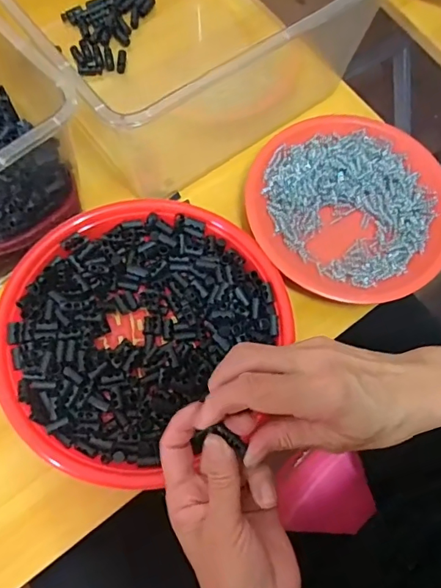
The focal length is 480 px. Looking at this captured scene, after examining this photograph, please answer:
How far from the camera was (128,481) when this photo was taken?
1.202 feet

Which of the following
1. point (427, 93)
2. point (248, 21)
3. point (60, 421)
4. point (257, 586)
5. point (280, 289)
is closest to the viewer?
point (257, 586)

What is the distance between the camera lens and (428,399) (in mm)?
287

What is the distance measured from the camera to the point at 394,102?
897mm

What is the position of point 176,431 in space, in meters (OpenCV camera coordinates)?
(-0.029, 0.092, 0.317)

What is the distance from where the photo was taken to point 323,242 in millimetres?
459

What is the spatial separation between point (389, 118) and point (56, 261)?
74.2 centimetres

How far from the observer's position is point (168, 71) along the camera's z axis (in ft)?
1.774

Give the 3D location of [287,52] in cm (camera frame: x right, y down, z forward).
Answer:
(6.9, -24.5, 50.2)

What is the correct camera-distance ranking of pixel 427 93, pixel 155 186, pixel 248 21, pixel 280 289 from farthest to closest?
pixel 427 93
pixel 248 21
pixel 155 186
pixel 280 289

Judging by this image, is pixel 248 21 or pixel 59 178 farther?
pixel 248 21

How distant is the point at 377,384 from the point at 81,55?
1.508ft

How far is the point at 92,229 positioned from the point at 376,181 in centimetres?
27.4

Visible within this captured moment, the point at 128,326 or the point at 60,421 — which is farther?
the point at 128,326

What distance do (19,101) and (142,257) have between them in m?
0.213

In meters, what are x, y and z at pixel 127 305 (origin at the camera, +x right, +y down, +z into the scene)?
(-0.081, 0.011, 0.426)

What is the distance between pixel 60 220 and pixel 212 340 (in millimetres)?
167

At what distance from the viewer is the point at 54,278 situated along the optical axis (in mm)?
420

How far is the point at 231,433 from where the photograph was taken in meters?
0.286

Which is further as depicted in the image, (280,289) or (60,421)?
(280,289)

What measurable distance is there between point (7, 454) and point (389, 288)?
1.155 ft

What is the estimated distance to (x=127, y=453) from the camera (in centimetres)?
37.6

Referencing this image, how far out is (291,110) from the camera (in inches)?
20.68
